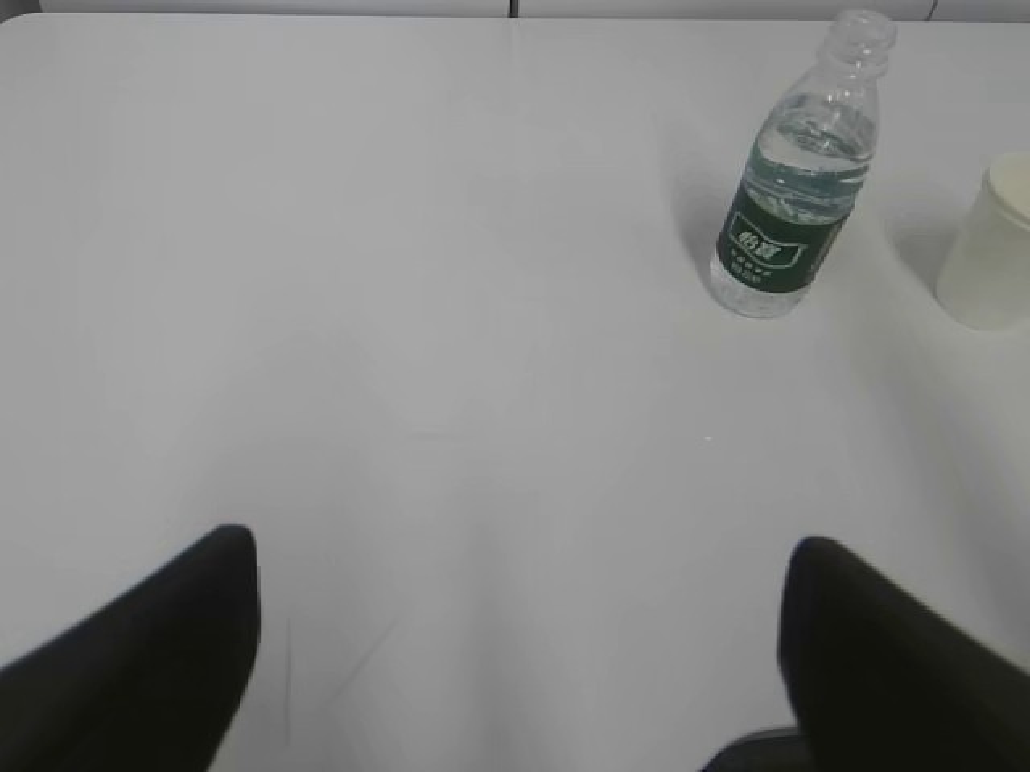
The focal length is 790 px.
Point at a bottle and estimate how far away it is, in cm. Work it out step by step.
Pixel: (792, 192)
Opposite edges: (755, 141), (862, 186)
Size in the image = sqrt((862 - 755)^2 + (186 - 141)^2) = 116 px
True size: about 5.1 cm
Depth = focal length * true size / size in the image = 790 * 5.1 / 116 = 34.7 cm
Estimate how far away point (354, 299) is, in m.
0.447
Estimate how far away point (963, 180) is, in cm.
54.2
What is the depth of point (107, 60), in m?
0.591
